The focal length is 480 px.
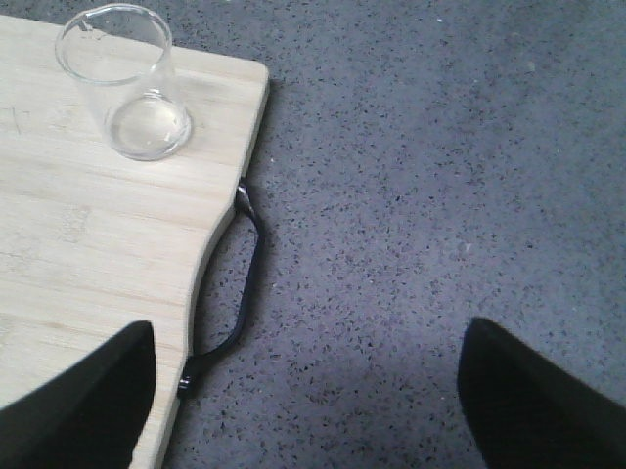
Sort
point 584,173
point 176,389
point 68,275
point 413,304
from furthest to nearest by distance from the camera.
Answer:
point 584,173
point 413,304
point 68,275
point 176,389

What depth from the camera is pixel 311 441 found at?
211 mm

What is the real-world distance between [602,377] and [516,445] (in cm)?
17.7

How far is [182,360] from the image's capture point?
20.6cm

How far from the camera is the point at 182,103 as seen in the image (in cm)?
25.9

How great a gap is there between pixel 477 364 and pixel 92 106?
0.656 feet

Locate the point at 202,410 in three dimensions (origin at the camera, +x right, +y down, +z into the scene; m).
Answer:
(-0.050, 0.083, 0.213)

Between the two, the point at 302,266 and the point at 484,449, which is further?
the point at 302,266

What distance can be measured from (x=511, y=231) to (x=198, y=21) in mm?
245

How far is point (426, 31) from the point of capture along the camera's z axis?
0.344 meters

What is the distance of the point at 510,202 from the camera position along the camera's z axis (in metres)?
0.279

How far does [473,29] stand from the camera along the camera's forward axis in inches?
13.71

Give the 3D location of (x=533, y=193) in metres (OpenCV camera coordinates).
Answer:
(0.128, -0.018, 0.284)

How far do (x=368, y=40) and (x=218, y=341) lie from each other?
0.228m

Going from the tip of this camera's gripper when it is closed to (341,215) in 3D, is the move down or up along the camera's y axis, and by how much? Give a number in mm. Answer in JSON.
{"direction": "up", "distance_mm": 37}

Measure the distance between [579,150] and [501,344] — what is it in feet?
0.815

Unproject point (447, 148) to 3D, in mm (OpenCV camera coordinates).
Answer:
(80, -47, 295)

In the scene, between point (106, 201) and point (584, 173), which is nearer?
point (106, 201)

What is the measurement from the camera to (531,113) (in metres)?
0.314

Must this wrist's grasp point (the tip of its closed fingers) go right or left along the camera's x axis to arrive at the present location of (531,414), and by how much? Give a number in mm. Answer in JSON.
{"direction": "right", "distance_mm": 38}

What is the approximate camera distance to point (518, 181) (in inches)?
11.31

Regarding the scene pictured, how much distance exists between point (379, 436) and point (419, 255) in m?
0.093

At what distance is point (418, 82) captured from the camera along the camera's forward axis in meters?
0.319

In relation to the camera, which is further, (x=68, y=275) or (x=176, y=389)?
(x=68, y=275)

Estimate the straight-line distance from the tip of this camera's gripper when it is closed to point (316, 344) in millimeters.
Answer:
117

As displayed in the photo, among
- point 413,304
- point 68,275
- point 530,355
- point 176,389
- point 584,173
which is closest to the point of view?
point 530,355

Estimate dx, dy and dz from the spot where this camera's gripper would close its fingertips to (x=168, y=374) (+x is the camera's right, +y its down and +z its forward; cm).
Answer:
(-6.3, 3.1, 8.5)
